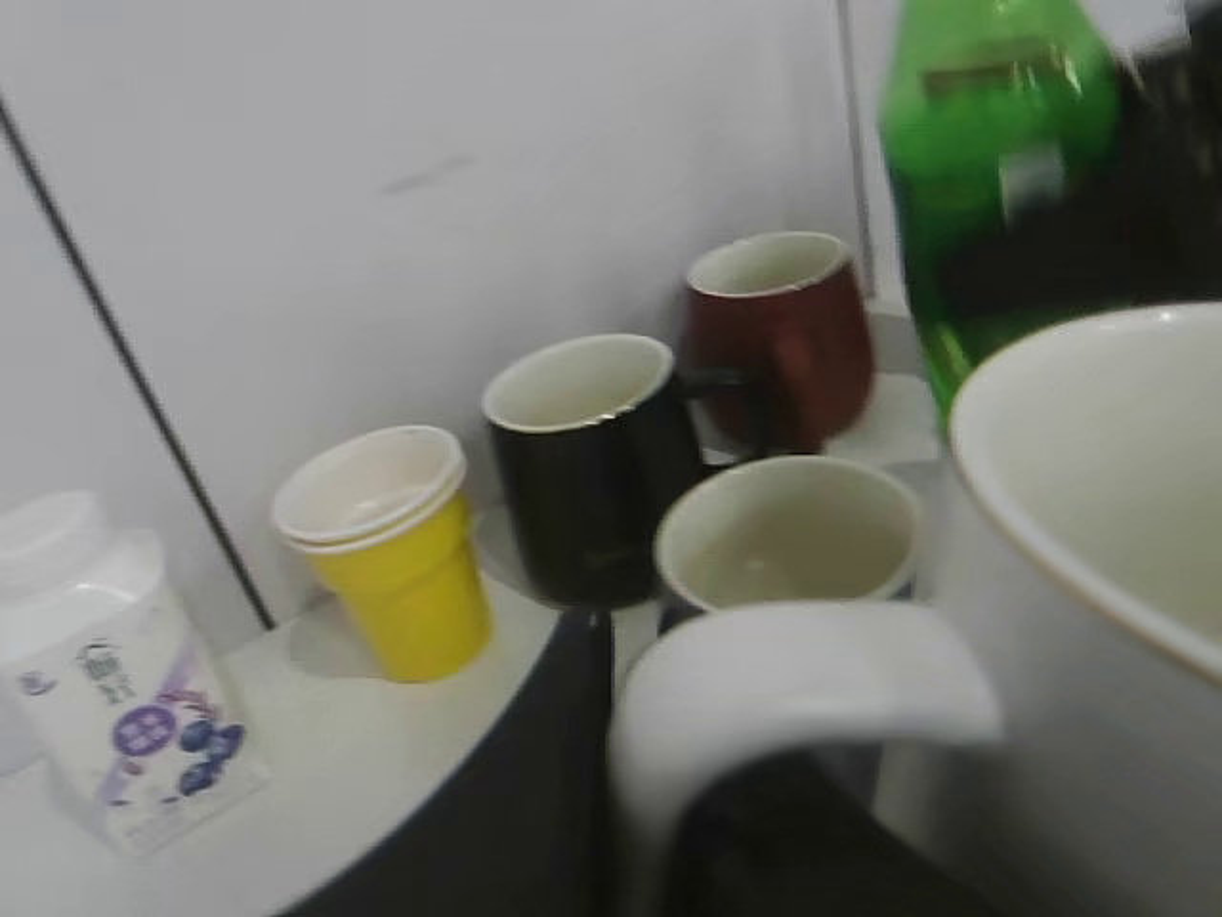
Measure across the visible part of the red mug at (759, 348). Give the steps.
Physical size ≈ 8.6 cm
Endpoints: (694, 361), (866, 329)
Size in pixels = √((866 - 694)² + (361 - 329)²) = 175 px
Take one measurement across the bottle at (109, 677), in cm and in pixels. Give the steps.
Physical size ≈ 12.7 cm
Endpoints: (28, 504), (181, 831)
Size in pixels = √((181 - 28)² + (831 - 504)²) = 361 px
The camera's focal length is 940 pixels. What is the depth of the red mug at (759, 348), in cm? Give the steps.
Depth = focal length × physical size / size in pixels = 940 × 8.6 / 175 = 46.2 cm
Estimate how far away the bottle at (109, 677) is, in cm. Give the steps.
Depth = focal length × physical size / size in pixels = 940 × 12.7 / 361 = 33.1 cm
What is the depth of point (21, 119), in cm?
33.5
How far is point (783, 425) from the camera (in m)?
0.441
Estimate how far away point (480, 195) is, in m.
0.441
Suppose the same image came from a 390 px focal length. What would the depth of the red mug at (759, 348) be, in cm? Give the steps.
Depth = focal length × physical size / size in pixels = 390 × 8.6 / 175 = 19.2 cm
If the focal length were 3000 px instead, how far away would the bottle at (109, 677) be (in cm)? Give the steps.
Depth = focal length × physical size / size in pixels = 3000 × 12.7 / 361 = 105.5 cm
